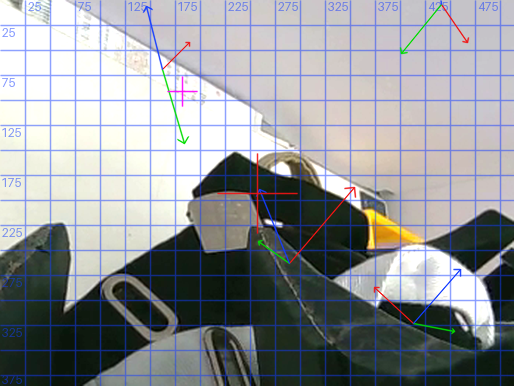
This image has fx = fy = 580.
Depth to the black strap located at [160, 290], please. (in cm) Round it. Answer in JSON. {"value_cm": 14}
